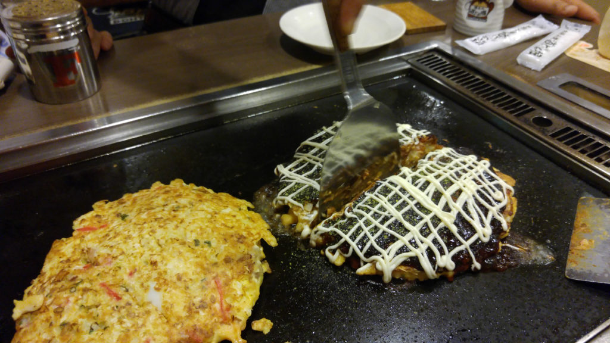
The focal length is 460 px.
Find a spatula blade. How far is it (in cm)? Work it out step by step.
Position in the image: (358, 156)
Edges: (320, 218), (388, 108)
Span in pixels = √((388 - 320)² + (218 - 108)²) = 129 px
True span ≈ 10.8 cm
Depth = focal length × true span / span in pixels = 460 × 10.8 / 129 = 38.5 cm
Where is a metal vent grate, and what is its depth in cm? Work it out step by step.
Position in the image: (475, 84)
Edges: (419, 56), (528, 113)
Span in pixels = √((528 - 419)² + (113 - 56)²) = 123 px
True span ≈ 13.3 cm
Depth = focal length × true span / span in pixels = 460 × 13.3 / 123 = 49.7 cm
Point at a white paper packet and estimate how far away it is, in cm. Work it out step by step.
Position in the image: (508, 37)
Edges: (456, 43), (556, 24)
Span in pixels = √((556 - 456)² + (43 - 24)²) = 102 px
True span ≈ 12.6 cm
Depth = focal length × true span / span in pixels = 460 × 12.6 / 102 = 56.8 cm
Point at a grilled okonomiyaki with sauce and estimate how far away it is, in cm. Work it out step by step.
Position in the image: (404, 211)
Edges: (274, 203), (512, 218)
Span in pixels = √((512 - 274)² + (218 - 203)²) = 238 px
True span ≈ 18.7 cm
Depth = focal length × true span / span in pixels = 460 × 18.7 / 238 = 36.1 cm
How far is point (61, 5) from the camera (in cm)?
43.5
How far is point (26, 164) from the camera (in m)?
0.41
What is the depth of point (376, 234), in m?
0.35
